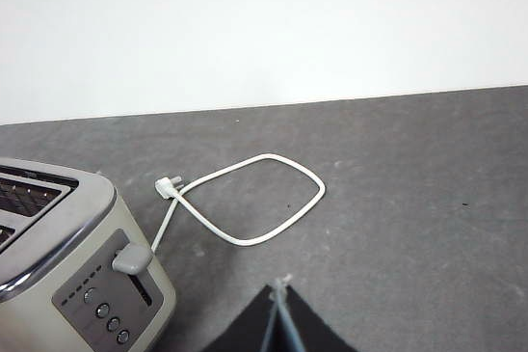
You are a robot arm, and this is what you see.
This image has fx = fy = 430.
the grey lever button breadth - 3 centimetres
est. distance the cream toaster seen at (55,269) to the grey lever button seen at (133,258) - 6 centimetres
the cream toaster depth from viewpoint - 34 centimetres
